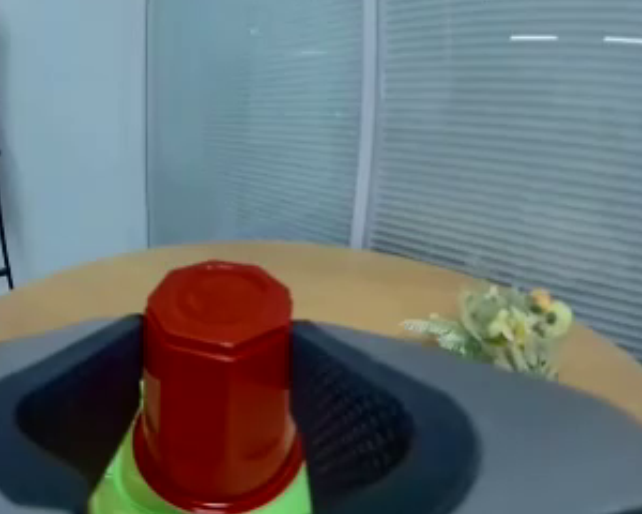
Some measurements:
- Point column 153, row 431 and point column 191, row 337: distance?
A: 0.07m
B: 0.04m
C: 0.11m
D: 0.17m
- B
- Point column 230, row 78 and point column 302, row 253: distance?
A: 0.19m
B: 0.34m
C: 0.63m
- C
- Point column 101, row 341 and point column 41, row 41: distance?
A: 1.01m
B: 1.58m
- B
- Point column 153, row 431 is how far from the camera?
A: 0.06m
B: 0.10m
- B
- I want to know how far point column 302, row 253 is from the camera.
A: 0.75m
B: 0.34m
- A
